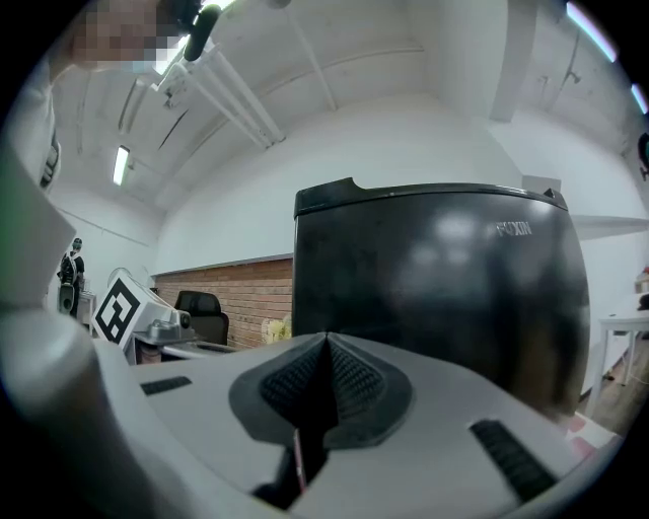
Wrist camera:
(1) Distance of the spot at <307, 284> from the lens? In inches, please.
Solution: 4.8 in.
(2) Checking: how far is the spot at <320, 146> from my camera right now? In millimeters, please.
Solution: 1184 mm.
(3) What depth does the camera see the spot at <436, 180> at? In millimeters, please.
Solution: 757 mm.
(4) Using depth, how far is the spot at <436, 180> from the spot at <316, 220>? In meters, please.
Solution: 1.014 m.
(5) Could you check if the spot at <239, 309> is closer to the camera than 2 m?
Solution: Yes.
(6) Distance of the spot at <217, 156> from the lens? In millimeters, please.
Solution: 1818 mm.
